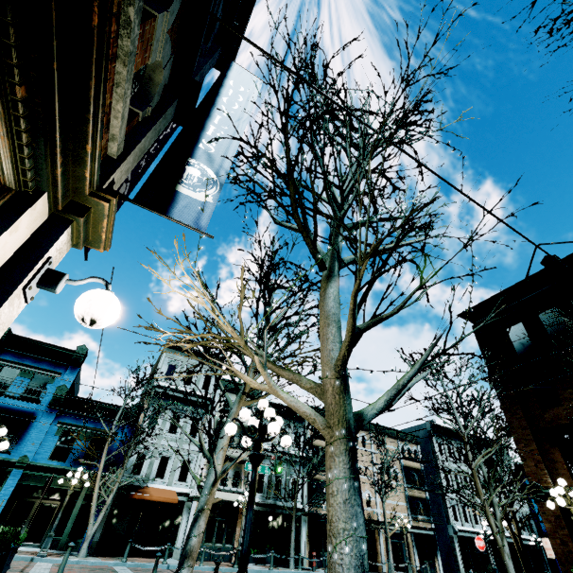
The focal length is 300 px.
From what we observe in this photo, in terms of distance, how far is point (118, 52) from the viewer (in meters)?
2.41

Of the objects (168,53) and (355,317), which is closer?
(355,317)

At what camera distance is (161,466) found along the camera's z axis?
2170 cm

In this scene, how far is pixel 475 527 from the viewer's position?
30.9 metres

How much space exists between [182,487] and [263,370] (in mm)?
24195

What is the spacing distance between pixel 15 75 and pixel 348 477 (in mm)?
3552

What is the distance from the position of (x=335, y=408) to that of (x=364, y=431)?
109 feet

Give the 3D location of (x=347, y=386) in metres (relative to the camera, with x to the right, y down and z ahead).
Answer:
(0.65, 1.06, 3.19)

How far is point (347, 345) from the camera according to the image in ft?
10.3

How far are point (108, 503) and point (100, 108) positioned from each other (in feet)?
70.7

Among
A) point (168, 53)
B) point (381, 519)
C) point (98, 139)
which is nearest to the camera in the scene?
point (98, 139)

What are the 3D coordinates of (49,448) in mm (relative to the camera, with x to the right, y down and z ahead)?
(-14944, 10279, 19253)

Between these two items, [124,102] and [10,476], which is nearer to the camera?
[124,102]

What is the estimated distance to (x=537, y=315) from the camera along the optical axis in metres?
16.7

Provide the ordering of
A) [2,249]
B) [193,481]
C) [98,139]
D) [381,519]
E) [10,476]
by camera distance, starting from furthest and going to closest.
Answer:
[381,519] > [193,481] > [10,476] > [98,139] > [2,249]

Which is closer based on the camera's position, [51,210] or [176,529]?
[51,210]

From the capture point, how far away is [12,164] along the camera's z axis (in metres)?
1.98

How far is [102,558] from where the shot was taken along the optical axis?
16.4 metres

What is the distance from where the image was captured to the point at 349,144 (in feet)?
8.01

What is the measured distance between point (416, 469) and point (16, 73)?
40.6m

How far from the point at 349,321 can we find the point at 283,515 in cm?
2715

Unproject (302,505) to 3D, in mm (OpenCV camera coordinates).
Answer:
(1319, 17862, 24455)

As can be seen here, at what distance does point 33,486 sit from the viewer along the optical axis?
18.5 m
